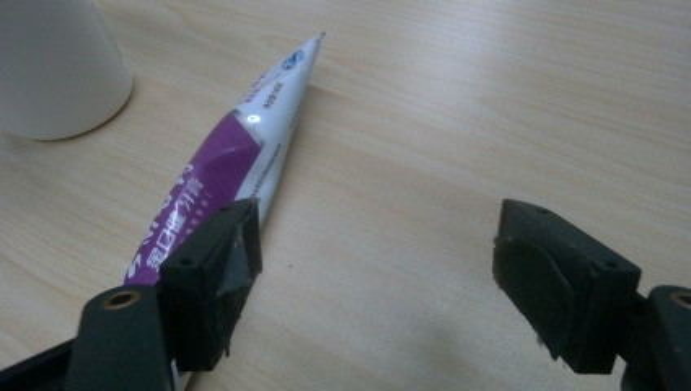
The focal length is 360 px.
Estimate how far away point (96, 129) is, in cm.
19.2
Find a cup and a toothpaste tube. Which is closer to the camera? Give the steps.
Cup: pixel (66, 75), depth ≈ 16.5 cm
Toothpaste tube: pixel (232, 171), depth ≈ 14.3 cm
Comparison: 14.3 < 16.5
Answer: toothpaste tube
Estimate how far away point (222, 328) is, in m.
0.071
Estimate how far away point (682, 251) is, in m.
0.147
